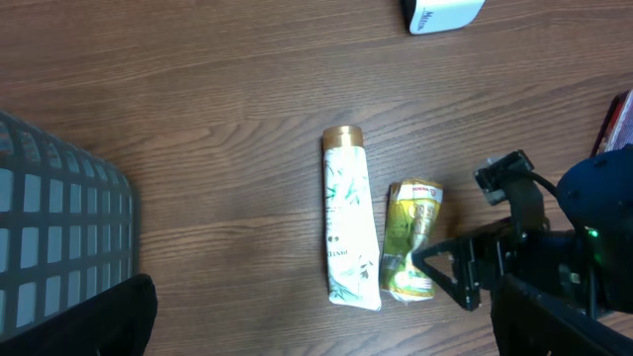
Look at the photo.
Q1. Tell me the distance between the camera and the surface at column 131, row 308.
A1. ~0.08 m.

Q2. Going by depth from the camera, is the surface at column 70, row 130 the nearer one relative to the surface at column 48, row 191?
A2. No.

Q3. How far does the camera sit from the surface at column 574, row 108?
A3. ~0.43 m.

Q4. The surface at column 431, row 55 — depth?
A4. ~0.43 m.

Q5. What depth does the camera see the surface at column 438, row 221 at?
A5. ~0.40 m.

